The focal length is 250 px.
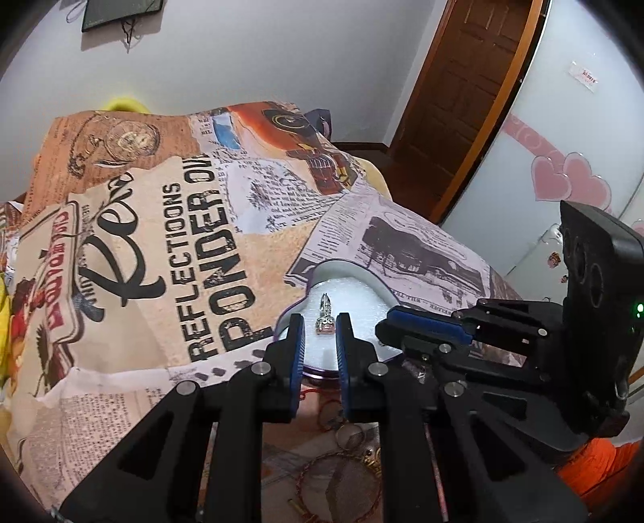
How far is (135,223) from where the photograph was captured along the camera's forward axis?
0.207 meters

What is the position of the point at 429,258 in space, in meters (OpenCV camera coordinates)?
(0.129, -0.002, 0.281)

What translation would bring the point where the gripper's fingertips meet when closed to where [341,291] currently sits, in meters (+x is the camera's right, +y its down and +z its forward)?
(0.015, -0.009, 0.069)

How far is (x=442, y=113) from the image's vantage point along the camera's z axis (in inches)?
59.13

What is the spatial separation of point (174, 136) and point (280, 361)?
1.873ft

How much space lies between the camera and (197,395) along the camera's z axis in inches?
2.42

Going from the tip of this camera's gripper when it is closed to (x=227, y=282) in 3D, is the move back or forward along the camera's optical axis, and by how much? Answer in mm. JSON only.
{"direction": "forward", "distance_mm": 81}

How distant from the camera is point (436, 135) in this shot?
1.614 m

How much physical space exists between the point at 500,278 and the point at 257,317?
1.093ft

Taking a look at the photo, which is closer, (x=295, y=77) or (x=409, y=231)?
(x=409, y=231)

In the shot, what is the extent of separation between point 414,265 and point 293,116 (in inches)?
23.19

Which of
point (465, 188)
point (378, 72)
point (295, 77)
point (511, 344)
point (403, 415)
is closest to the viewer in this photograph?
point (403, 415)

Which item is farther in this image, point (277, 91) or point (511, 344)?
point (277, 91)

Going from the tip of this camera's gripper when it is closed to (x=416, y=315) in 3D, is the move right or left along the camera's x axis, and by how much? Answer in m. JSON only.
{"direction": "right", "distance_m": 0.059}

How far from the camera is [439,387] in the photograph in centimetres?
6.4

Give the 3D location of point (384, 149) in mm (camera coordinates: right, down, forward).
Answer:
(581, -1026, 2102)

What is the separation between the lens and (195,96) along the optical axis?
0.950 meters

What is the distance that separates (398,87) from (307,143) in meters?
1.687

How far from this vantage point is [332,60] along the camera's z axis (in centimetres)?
119.6

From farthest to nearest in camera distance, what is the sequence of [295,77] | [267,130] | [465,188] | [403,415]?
[295,77] → [465,188] → [267,130] → [403,415]

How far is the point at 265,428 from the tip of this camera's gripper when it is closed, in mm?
84

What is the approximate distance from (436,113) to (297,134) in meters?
1.568

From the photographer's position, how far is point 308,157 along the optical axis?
44.6 cm

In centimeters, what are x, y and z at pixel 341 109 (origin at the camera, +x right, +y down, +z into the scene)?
(13.7, -109.8, 156.6)

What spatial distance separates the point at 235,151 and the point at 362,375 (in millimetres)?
533

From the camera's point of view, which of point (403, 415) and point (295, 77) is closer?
point (403, 415)

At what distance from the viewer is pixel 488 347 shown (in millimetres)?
197
